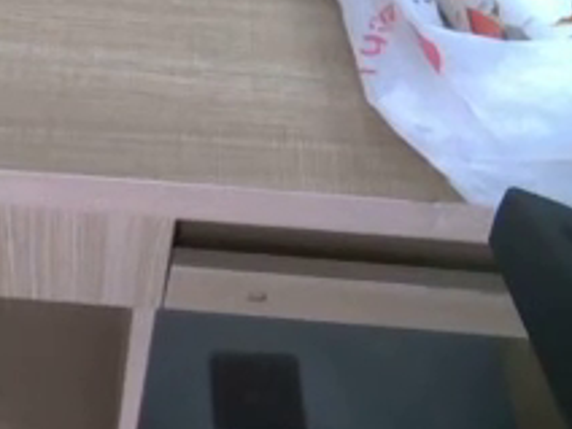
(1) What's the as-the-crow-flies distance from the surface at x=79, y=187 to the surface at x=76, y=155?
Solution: 1.6 cm
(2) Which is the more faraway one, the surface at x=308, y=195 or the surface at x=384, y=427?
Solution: The surface at x=384, y=427
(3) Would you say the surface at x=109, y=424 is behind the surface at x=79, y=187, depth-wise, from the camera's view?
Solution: Yep
